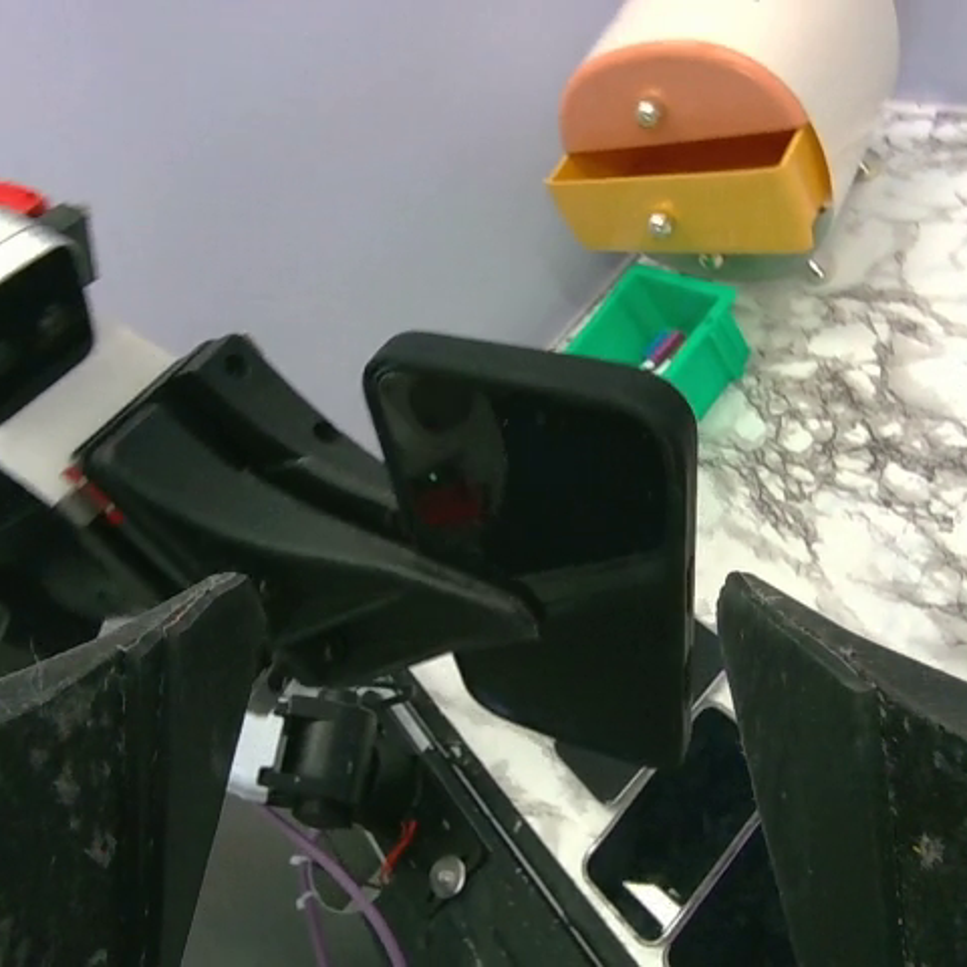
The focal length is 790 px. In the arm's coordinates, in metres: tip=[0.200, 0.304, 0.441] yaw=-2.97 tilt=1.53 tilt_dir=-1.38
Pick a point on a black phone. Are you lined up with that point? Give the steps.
Black phone: pixel (542, 468)
Spot straight below the gripper: (880, 921)
Error right in the image: about 0.009 m, after correcting for the viewing angle (in raw pixels, the point is left of the landing spot)
Error up in the image: about 0.033 m
Image right, in the arm's axes = (cos(yaw), sin(yaw)) = (cos(-2.97), sin(-2.97)) = (-0.985, -0.171)
Image up, in the arm's axes = (-sin(yaw), cos(yaw)) = (0.171, -0.985)
Move = error right * image right + error up * image up = 0.009 * (-0.985, -0.171) + 0.033 * (0.171, -0.985) = (-0.003, -0.034) m
Goal = tip + move = (0.200, 0.304) + (-0.003, -0.034) = (0.197, 0.270) m
Length of the move = sqrt((-0.003)^2 + (-0.034)^2) = 0.034 m
Lined up (within 0.02 m)? 0.034 >= 0.02, so no
